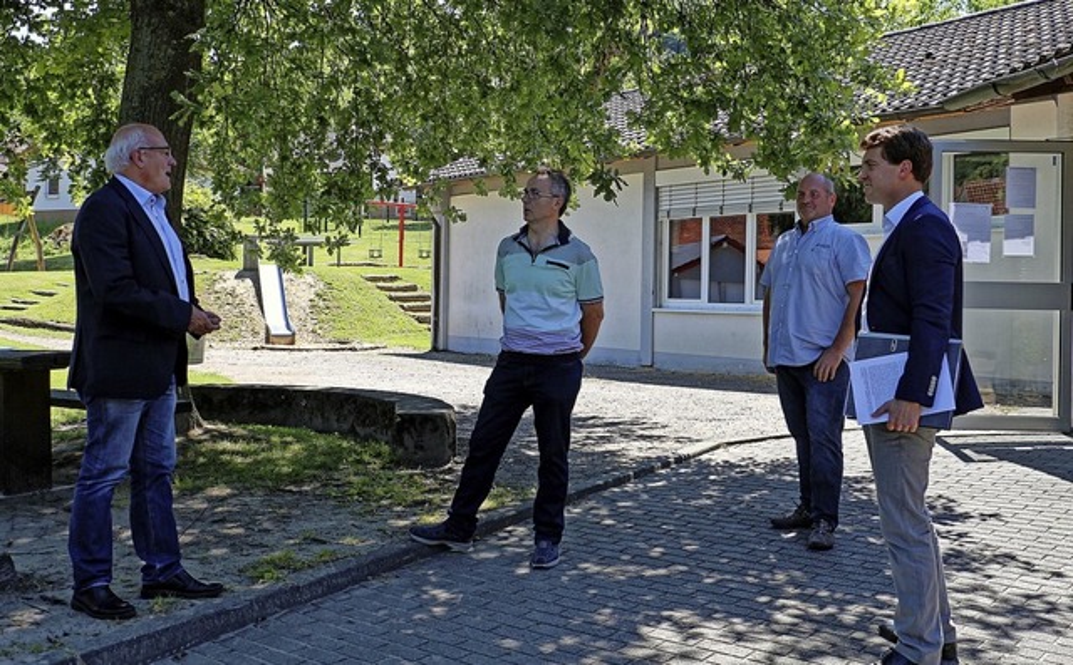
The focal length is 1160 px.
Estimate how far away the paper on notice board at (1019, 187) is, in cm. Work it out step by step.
Edge pixels: (1021, 166), (1021, 209)
Physical size ≈ 40.3 cm
Size in the image = 209 − 166 = 43 px
Depth = focal length × physical size / size in the image = 1160 × 40.3 / 43 = 1087.2 cm
